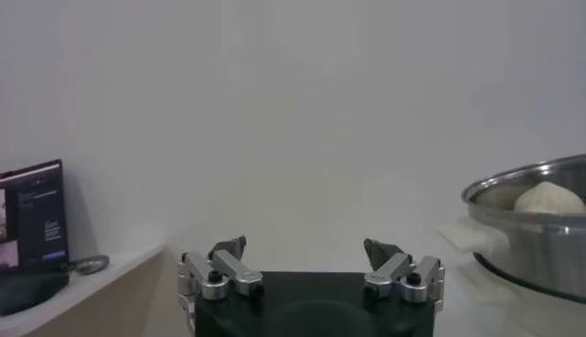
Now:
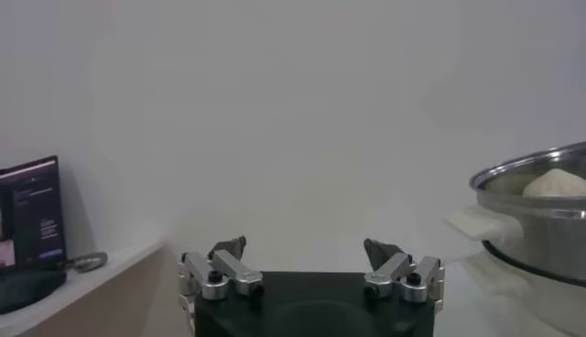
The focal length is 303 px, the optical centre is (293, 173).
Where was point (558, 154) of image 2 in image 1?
[547, 167]
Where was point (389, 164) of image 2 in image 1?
[387, 172]
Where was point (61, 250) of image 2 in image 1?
[64, 252]
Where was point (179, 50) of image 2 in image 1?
[183, 58]
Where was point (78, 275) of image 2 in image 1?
[80, 277]
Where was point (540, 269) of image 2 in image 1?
[526, 281]
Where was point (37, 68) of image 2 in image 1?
[44, 73]
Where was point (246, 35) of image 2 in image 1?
[248, 44]
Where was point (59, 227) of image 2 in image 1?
[63, 229]
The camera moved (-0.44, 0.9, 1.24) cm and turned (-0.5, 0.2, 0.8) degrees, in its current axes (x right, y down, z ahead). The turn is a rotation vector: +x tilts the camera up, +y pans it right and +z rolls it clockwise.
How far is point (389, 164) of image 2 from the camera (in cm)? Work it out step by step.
In image 1: (387, 172)
Lens distortion: small
With the camera's turn undone = (387, 172) rotated by (0.5, -0.2, -0.8) degrees = (386, 168)
Shift in y = 168 − 164 = 4 px, too small to triangulate
Depth ≈ 63.9 cm
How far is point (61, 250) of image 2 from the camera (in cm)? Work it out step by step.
In image 1: (64, 252)
Lens distortion: small
With the camera's turn undone = (64, 252) rotated by (0.5, -0.2, -0.8) degrees = (64, 253)
Shift in x = 64 − 61 = 3 px, too small to triangulate
Depth ≈ 66.8 cm
